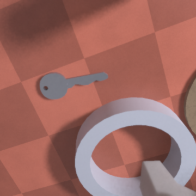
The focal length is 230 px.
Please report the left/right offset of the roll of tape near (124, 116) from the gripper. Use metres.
right 0.046
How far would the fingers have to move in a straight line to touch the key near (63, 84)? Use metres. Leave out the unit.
0.107
